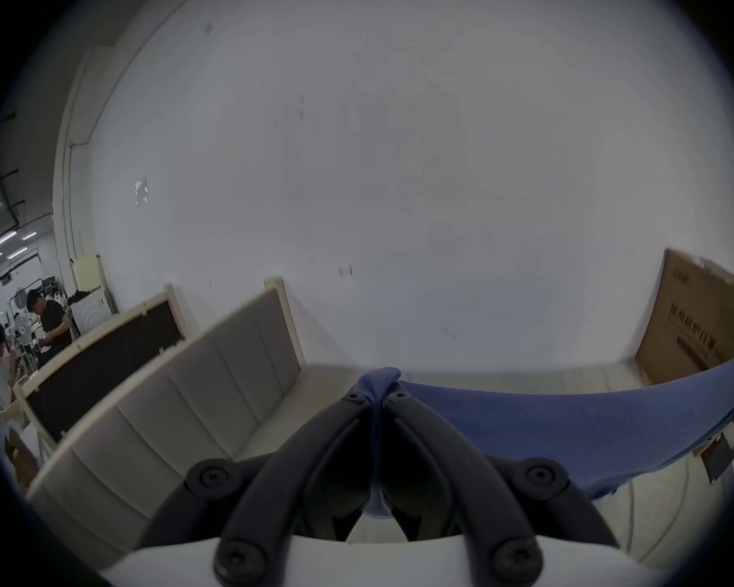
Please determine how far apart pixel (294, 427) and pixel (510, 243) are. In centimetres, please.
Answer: It's about 84.2 centimetres.
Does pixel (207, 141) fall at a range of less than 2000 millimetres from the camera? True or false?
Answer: true
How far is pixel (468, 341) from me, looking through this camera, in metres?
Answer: Depth: 0.710 metres.
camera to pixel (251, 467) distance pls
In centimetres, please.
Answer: It's roughly 5.1 centimetres from the lens.
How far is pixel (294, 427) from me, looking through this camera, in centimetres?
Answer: 62.2 centimetres or so.
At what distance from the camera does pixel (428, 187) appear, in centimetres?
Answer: The camera is 57.2 centimetres from pixel (428, 187).
